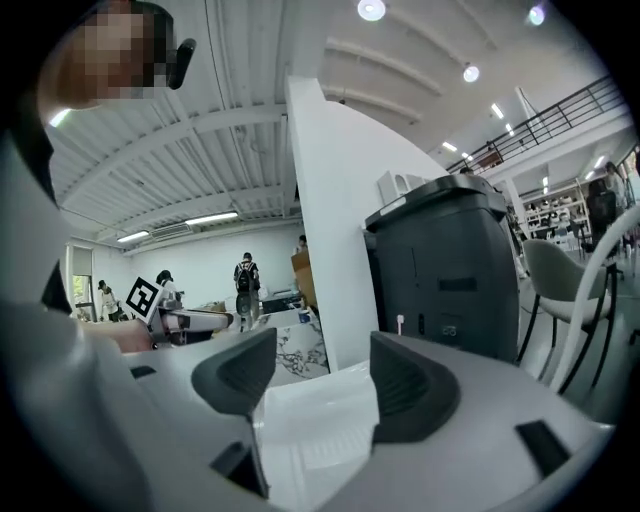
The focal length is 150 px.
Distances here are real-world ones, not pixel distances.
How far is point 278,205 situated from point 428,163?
3341 millimetres

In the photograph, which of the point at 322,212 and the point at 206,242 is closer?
the point at 322,212

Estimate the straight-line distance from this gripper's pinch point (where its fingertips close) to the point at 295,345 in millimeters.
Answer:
910

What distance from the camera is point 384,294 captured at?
2.255 feet

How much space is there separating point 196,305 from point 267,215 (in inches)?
119.95

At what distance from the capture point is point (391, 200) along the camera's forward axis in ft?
5.667

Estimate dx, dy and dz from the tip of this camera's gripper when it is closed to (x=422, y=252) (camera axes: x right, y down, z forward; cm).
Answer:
(35.2, -6.5, 36.2)

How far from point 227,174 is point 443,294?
290.7 cm

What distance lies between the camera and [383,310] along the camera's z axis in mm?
696

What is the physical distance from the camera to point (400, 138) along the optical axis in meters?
2.187

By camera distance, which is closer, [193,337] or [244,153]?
[193,337]

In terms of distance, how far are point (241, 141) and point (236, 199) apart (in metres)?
1.289

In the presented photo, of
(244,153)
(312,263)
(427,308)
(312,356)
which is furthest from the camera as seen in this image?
(244,153)

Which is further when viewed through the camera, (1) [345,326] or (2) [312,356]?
(2) [312,356]

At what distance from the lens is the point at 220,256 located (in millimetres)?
3441

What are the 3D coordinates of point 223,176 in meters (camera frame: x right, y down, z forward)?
(-1.628, -1.301, 2.030)

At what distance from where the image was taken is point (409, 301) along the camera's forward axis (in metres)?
0.539

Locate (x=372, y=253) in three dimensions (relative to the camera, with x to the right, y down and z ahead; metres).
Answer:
(0.251, -0.013, 0.743)

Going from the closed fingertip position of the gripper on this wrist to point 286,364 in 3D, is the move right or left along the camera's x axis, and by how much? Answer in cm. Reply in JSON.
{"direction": "left", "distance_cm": 22.4}

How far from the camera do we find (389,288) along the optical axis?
0.649 m

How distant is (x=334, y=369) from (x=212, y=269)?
12.996ft

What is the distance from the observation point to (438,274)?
418mm

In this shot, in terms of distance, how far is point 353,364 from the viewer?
0.615 meters

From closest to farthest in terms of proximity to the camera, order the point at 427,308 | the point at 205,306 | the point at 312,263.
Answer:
the point at 427,308, the point at 312,263, the point at 205,306

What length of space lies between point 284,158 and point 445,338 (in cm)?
231.6

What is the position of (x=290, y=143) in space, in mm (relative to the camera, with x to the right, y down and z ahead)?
(-389, -1344, 1531)

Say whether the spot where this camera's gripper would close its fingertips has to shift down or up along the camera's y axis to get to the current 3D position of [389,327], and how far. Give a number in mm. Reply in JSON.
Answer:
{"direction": "down", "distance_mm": 293}
